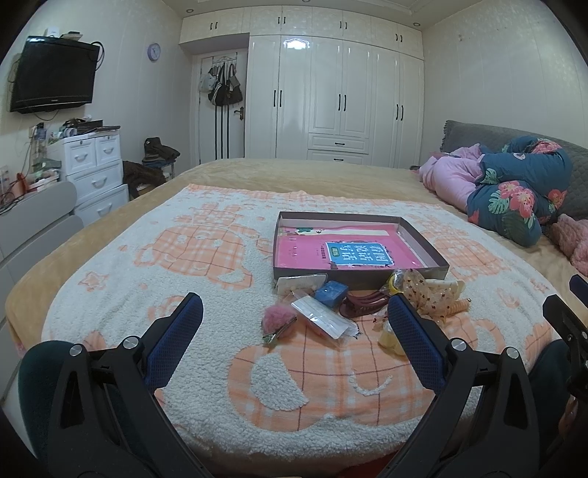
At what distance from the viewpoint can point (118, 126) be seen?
1.114 meters

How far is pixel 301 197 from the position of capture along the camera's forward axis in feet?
2.390

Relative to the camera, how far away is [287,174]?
3.787 ft

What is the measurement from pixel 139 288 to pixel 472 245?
2.452ft

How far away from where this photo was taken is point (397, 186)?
3.579 ft

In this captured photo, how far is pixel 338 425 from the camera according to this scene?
14.9cm

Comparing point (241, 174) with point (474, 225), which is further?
point (241, 174)

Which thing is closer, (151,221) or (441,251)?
(441,251)

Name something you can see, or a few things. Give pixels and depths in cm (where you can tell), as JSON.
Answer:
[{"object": "pink fluffy hair clip", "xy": [278, 321], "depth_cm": 23.3}, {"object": "shallow open box", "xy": [423, 243], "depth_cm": 42.0}, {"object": "wall television", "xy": [53, 75]}, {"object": "small blue box", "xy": [331, 293], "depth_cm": 28.4}, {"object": "clear packet", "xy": [320, 322]}]

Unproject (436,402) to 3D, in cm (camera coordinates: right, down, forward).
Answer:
(4.1, 4.9, 4.2)

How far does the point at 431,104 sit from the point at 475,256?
2.845 meters

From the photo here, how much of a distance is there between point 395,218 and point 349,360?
0.404m

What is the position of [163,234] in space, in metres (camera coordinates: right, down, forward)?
(-0.290, 0.001, 0.447)

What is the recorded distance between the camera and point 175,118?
2490 millimetres

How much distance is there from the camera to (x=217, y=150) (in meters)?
3.156

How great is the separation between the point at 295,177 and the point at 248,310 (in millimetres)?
880

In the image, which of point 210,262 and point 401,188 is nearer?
point 210,262

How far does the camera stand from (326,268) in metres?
0.383
